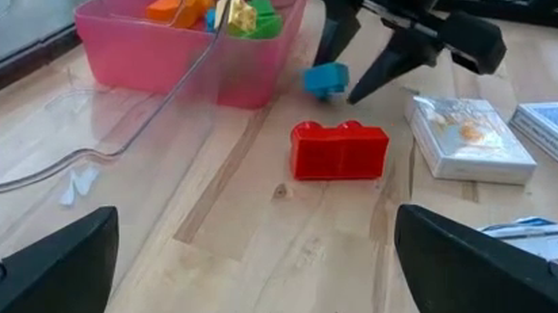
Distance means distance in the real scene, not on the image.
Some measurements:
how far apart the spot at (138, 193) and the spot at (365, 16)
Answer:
About 44.8 cm, straight-line.
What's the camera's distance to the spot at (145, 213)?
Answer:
It's about 26.9 cm away.
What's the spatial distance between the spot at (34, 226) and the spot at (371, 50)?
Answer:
Around 41.0 cm.
